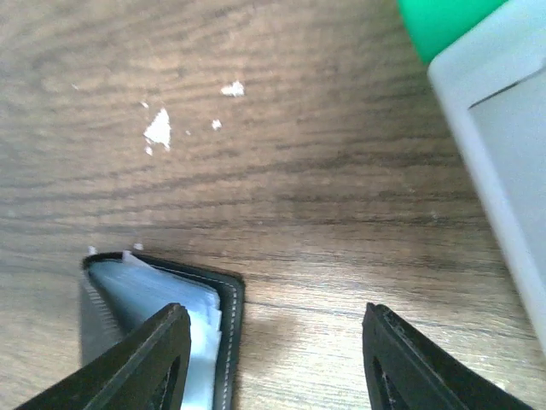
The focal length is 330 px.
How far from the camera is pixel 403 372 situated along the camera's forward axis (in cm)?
7.1

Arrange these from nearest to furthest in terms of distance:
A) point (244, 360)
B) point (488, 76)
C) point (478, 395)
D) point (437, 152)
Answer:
point (478, 395), point (488, 76), point (437, 152), point (244, 360)

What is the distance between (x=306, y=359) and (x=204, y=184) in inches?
3.44

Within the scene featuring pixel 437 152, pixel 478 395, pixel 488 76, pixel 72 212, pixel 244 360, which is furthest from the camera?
pixel 72 212

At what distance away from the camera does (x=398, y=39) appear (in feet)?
0.38

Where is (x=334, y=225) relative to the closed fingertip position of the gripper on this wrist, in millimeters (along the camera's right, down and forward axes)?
(23, -26, 35)

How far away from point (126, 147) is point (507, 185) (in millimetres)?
157

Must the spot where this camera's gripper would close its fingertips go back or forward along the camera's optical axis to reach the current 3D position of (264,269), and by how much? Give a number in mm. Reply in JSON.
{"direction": "forward", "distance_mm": 48}

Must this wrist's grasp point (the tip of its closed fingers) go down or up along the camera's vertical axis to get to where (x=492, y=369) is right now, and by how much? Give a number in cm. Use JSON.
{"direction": "down", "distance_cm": 2.3}

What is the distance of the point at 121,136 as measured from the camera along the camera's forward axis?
0.544ft

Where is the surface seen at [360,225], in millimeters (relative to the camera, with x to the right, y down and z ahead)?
(34, 8, 127)

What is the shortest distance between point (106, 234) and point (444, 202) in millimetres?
160

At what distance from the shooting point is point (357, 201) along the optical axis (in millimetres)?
127

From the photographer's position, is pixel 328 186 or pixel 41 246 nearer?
pixel 328 186

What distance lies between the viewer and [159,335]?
0.247 feet

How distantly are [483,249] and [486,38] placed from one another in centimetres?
7.1

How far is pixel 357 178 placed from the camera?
0.13m

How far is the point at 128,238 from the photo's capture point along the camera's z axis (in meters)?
0.17

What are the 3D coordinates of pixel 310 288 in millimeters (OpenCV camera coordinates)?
(16, 34, 136)

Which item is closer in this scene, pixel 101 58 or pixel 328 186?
pixel 328 186

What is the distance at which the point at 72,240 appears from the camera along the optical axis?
185 mm

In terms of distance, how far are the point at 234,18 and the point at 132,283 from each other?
12.0 cm

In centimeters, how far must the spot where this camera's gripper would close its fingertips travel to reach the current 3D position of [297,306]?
4.6

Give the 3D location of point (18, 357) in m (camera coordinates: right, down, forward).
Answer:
(-0.163, 0.098, 0.213)

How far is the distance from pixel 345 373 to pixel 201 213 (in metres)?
0.09

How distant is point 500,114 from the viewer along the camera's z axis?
0.245 ft

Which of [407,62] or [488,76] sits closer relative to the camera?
[488,76]
